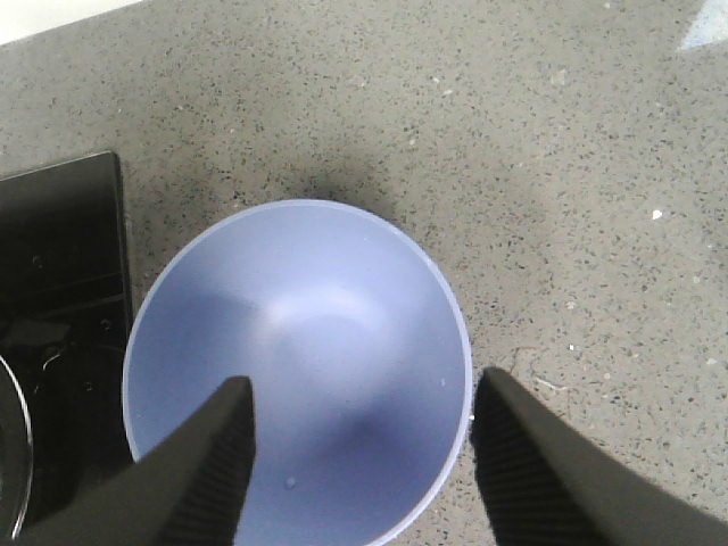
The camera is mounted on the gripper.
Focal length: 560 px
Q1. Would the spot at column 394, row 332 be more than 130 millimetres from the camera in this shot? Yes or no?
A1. yes

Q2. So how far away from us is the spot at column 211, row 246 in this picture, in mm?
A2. around 264 millimetres

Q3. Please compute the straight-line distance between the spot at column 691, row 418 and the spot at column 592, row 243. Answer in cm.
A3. around 9.7 centimetres

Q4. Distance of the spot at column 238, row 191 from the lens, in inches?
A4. around 13.5 inches

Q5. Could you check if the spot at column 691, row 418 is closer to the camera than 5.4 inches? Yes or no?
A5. no

